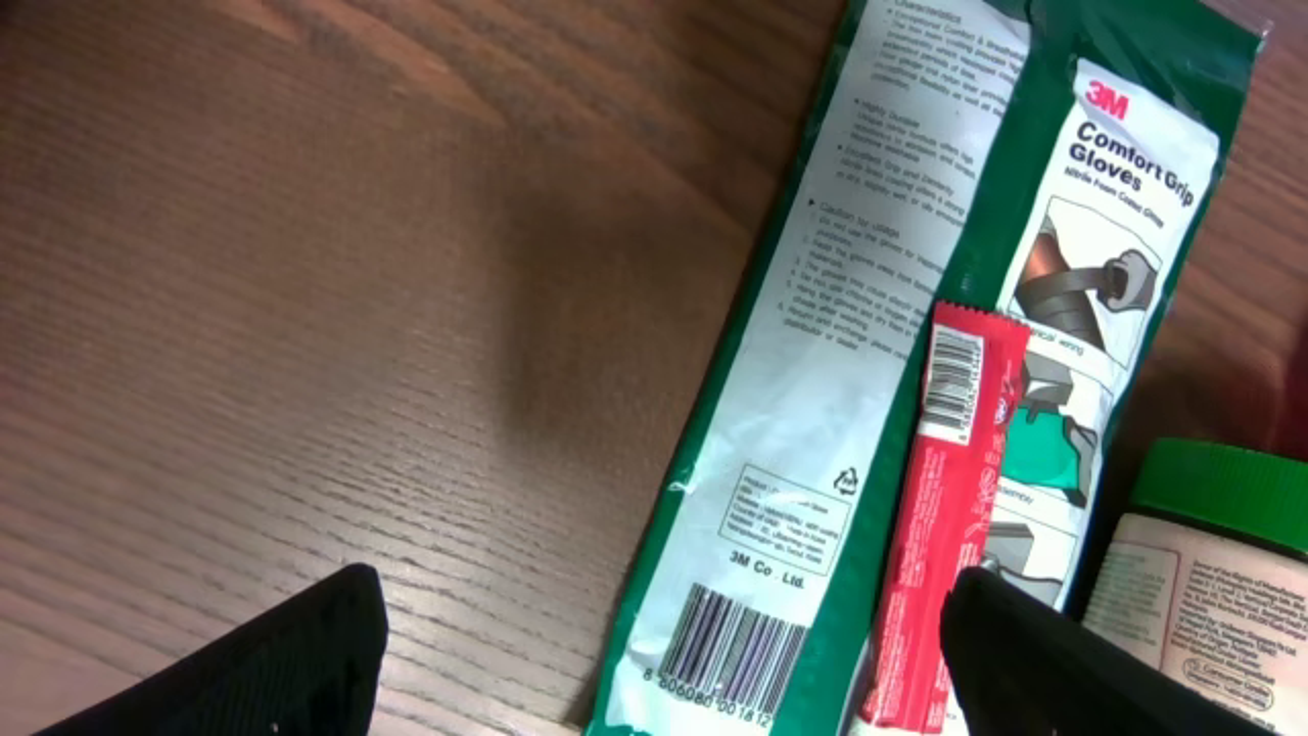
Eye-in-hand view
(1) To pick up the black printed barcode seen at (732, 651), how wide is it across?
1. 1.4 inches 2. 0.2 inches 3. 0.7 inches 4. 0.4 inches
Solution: 1
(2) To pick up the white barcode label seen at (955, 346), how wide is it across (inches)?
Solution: 0.6 inches
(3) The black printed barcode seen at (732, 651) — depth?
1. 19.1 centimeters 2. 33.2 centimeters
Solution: 1
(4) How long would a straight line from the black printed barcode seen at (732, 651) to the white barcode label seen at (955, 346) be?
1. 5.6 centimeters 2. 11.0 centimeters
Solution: 2
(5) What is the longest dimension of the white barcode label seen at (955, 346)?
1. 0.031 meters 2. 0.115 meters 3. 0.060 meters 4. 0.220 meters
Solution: 1
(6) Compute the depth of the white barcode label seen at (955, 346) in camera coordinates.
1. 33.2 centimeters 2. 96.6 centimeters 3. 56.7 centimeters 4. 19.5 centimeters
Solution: 4
